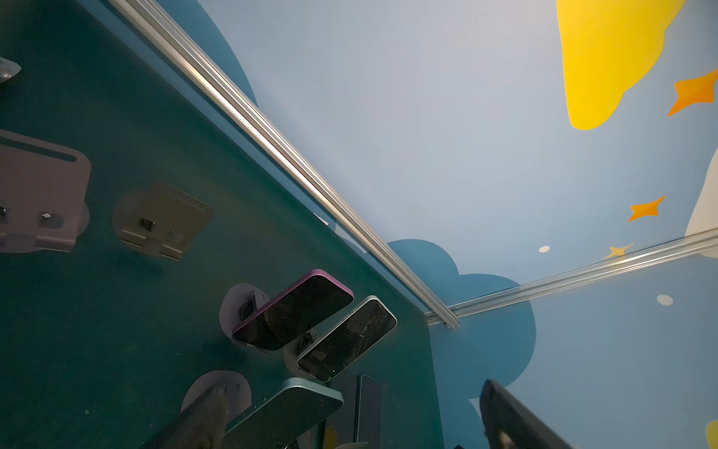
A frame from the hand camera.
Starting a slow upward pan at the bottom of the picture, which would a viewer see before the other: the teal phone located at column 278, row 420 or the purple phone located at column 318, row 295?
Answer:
The teal phone
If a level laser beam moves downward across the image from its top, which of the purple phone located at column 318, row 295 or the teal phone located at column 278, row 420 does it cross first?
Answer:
The purple phone
